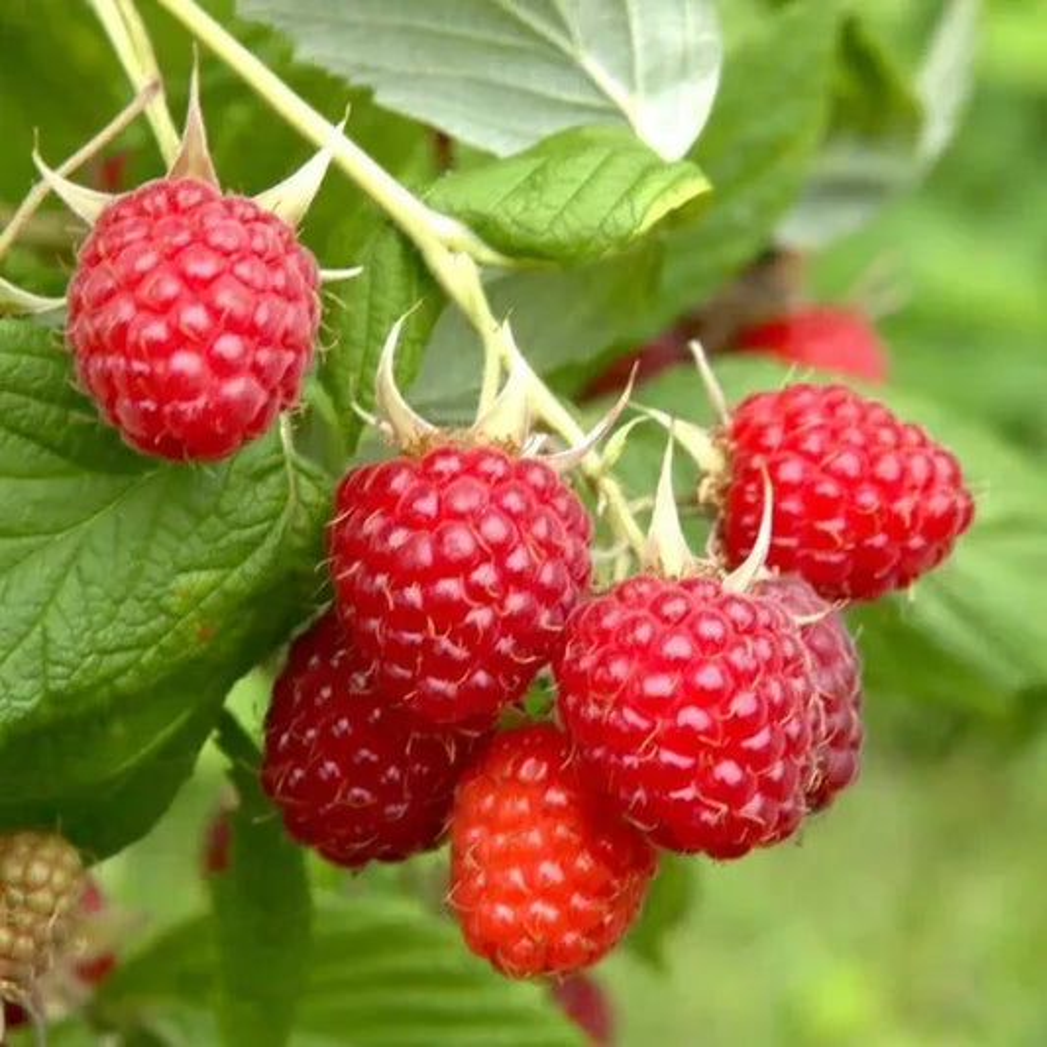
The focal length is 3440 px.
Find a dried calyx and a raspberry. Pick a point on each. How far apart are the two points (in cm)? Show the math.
Dried calyx: pixel (193, 169), depth ≈ 25.1 cm
Raspberry: pixel (456, 574), depth ≈ 24.8 cm
Offset across the image ≈ 3.5 cm
Depth offset = 25.1 - 24.8 = 0.3 cm
Straight-line distance = √(offset across the image² + depth offset²) = √(3.5² + 0.3²) = 3.5 cm
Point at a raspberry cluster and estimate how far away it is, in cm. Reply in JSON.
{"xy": [621, 662], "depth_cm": 24.6}
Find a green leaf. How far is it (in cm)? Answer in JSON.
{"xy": [260, 910], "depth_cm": 29.4}
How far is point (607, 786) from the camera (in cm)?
24.9
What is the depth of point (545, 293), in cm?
29.9
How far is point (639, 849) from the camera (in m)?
0.258
